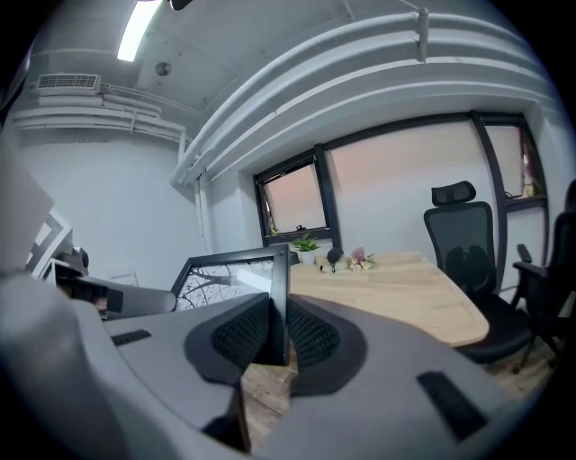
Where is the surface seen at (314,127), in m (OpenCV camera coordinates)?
(0.270, -0.861, 0.963)

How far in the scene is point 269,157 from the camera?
1347mm

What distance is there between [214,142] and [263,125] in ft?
1.763

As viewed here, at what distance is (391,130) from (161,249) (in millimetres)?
2908

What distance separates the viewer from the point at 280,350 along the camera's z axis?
84mm

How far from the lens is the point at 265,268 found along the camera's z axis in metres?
0.132

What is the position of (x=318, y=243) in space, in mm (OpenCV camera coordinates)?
(375, 140, 1388)

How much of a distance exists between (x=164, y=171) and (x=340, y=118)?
2.371 meters

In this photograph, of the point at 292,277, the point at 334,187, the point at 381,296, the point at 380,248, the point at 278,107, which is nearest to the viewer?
the point at 381,296

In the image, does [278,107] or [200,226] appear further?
[200,226]

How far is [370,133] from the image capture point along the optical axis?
957 millimetres

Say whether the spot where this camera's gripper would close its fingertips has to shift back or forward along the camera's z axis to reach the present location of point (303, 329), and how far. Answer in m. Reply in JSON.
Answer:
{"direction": "back", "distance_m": 0.026}

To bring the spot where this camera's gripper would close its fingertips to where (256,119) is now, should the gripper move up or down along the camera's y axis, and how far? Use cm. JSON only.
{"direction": "up", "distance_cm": 99.9}

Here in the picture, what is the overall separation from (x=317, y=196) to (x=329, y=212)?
0.290 m

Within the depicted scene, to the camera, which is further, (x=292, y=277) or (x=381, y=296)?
(x=292, y=277)

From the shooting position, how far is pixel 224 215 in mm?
1737

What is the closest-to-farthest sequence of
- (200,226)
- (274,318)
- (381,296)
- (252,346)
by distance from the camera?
(252,346)
(274,318)
(381,296)
(200,226)

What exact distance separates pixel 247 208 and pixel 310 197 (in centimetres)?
74.6

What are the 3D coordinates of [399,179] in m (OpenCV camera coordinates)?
(1.018, -0.441, 0.929)

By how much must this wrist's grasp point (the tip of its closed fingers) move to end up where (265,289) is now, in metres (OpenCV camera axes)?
(-0.009, 0.004, 0.015)

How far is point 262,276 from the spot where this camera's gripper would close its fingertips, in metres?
0.026

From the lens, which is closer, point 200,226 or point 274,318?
point 274,318

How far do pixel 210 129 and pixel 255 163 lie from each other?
57.7 cm

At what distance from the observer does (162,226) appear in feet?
4.994

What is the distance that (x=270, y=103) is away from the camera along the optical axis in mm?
827

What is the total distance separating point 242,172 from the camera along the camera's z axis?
156.9cm

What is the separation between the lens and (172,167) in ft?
5.531
